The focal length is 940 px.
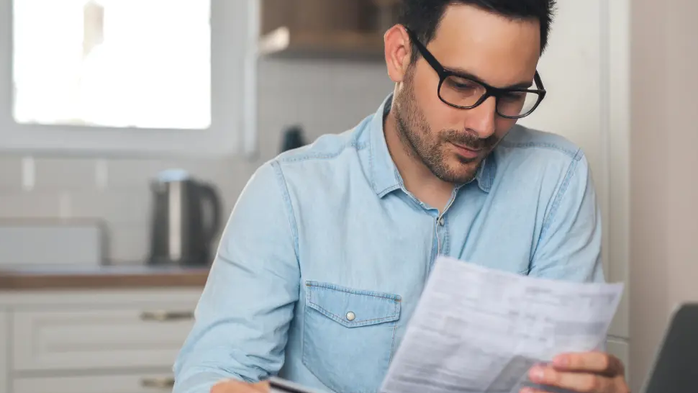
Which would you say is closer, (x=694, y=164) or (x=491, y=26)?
(x=491, y=26)

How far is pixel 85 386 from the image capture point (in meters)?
2.79

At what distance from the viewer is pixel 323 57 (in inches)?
141

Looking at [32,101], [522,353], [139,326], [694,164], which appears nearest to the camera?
[522,353]

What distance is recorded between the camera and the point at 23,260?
10.3ft

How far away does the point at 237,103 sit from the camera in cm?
356

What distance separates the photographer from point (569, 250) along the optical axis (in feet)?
4.57

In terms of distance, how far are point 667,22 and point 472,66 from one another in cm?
69

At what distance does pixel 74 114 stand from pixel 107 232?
1.49 feet

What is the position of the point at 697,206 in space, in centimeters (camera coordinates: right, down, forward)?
(67, 2, 181)

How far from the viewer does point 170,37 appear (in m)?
3.55

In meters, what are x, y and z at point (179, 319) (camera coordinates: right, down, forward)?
(-0.52, 0.38, 2.86)

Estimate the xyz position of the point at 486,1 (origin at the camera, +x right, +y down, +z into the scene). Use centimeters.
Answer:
(19, -27, 128)

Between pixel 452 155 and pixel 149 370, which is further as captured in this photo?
pixel 149 370

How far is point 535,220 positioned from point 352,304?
318 mm

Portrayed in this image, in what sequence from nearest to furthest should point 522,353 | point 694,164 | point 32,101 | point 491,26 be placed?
1. point 522,353
2. point 491,26
3. point 694,164
4. point 32,101

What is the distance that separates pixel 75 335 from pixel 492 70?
190 centimetres

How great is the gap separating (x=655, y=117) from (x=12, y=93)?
2361mm

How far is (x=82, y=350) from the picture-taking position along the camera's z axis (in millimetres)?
2792

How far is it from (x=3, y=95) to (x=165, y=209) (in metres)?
0.71

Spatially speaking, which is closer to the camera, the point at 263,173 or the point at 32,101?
the point at 263,173

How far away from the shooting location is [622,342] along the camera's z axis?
185 centimetres

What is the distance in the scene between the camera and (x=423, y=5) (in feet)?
4.48
